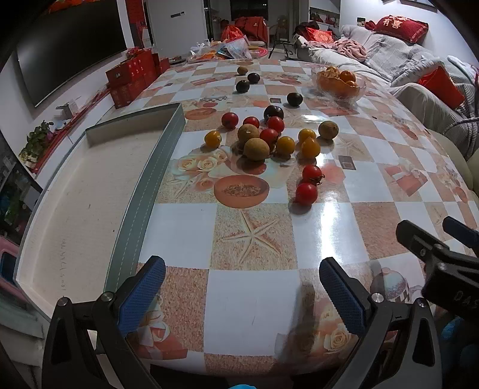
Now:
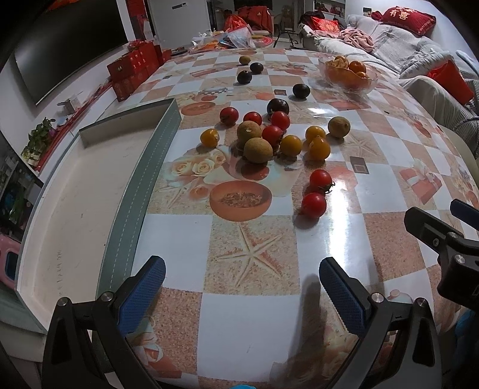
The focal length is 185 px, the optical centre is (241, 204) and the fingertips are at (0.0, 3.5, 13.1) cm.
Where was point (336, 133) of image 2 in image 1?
[326, 136]
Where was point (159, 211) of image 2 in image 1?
[167, 201]
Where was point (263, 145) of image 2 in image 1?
[261, 144]
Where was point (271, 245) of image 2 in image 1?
[270, 227]
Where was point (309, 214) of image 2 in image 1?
[302, 202]
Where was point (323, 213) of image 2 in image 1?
[314, 202]
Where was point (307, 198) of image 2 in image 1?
[301, 190]
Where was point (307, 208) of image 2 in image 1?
[301, 197]
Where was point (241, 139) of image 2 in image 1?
[241, 140]
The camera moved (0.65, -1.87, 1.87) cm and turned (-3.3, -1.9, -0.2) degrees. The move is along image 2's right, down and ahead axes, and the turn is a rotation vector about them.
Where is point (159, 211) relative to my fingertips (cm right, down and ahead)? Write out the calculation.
Match in image 1: (167, 201)
Lens distortion: small
Without the rotation = (167, 201) rotated by (3.3, 1.9, 0.2) degrees = (174, 190)
Shift in y = 190 - 211 = -21 px
Pixels from centre = 190 - 204 = -14 px
Depth = (focal length × move down - pixels from centre × move ahead) / shift = (185 × (-1.87) - (-14) × 1.87) / (-21) = (-345.95 - (-26.18)) / (-21) = -319.77 / (-21) = 15.2 cm
Right of the camera ≈ -7.3 cm
Down from the camera ≈ 0.6 cm
Offset = (right, down, depth) - fingertips = (-7.3, 0.6, 15.2) - (0.0, 3.5, 13.1) = (-7.3, -2.9, 2.1) cm
Is that point where the fingertips would close? no
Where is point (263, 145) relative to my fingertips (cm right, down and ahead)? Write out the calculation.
Match in image 1: (261, 144)
Lens distortion: small
Without the rotation = (261, 144) rotated by (3.3, 1.9, 0.2) degrees = (268, 132)
Shift in y = 132 - 145 = -13 px
Pixels from centre = 132 - 204 = -72 px
Depth = (focal length × move down - pixels from centre × move ahead) / shift = (185 × (-1.87) - (-72) × 1.87) / (-13) = (-345.95 - (-134.64)) / (-13) = -211.31 / (-13) = 16.3 cm
Right of the camera ≈ 2.1 cm
Down from the camera ≈ -5.4 cm
Offset = (right, down, depth) - fingertips = (2.1, -5.4, 16.3) - (0.0, 3.5, 13.1) = (2.1, -8.9, 3.2) cm
Is that point where the fingertips would close? no
